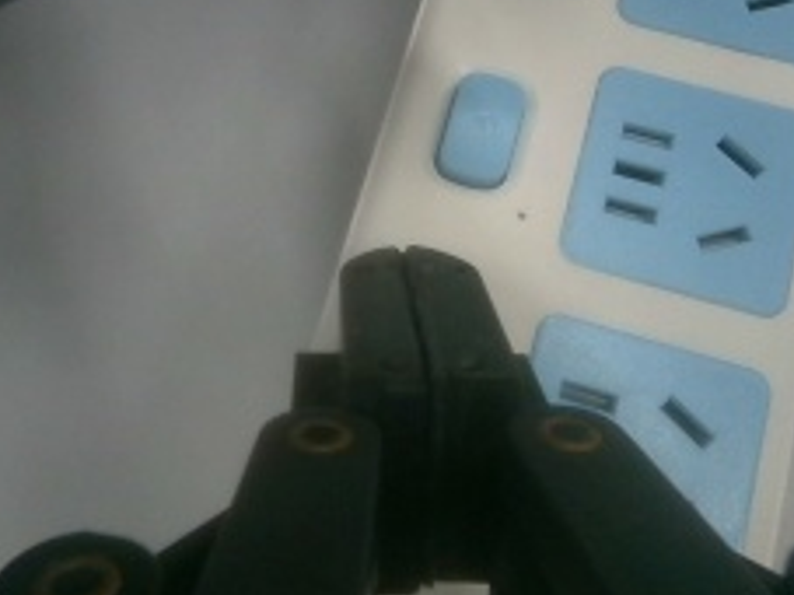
Tip to tip, the blue switch at (487, 110) measures about 18 mm.
To fit around the blue switch at (487, 110), the fingers should spread 11 mm.
